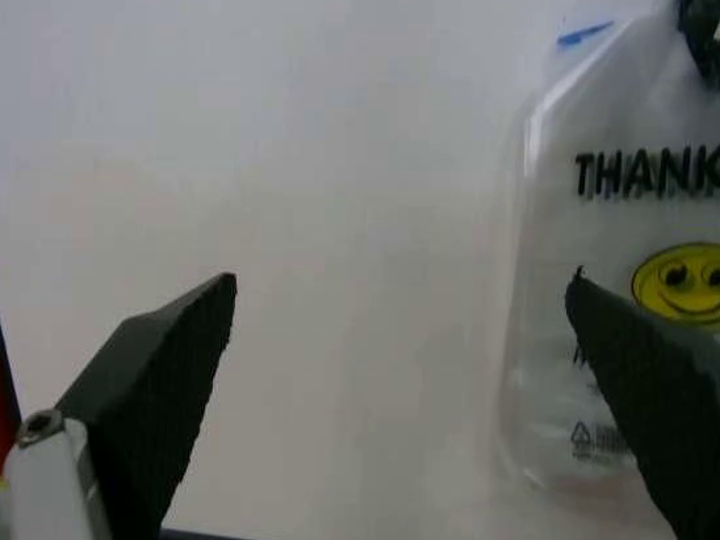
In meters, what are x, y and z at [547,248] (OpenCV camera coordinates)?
(0.186, -0.015, 0.418)

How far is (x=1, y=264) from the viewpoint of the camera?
1.726ft

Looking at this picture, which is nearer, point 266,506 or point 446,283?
point 446,283

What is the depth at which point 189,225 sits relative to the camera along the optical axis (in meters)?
0.489

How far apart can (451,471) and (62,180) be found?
1.738 ft

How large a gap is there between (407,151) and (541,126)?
0.129m

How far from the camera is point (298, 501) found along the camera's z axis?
0.558 m

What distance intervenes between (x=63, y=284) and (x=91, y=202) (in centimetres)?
9.3

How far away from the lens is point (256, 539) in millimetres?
582

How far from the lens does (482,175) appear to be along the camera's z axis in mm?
444

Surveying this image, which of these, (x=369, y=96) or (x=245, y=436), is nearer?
(x=369, y=96)

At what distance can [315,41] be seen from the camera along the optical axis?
1.419 feet

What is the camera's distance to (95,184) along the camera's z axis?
49.1 centimetres

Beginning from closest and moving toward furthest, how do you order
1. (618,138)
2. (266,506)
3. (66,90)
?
(618,138) → (66,90) → (266,506)

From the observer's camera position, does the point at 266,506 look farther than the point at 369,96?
Yes

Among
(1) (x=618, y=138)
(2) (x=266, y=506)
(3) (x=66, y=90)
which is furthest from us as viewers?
(2) (x=266, y=506)

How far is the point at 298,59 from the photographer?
0.438 meters

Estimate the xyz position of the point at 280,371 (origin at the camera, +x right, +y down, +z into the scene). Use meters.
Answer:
(-0.096, 0.093, 0.518)

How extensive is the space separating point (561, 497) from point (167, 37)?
594mm

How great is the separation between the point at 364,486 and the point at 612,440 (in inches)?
11.40

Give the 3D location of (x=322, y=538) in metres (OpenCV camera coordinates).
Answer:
(-0.050, 0.273, 0.569)

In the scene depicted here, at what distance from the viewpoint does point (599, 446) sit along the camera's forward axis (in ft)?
1.430

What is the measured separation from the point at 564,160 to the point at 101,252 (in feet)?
1.691
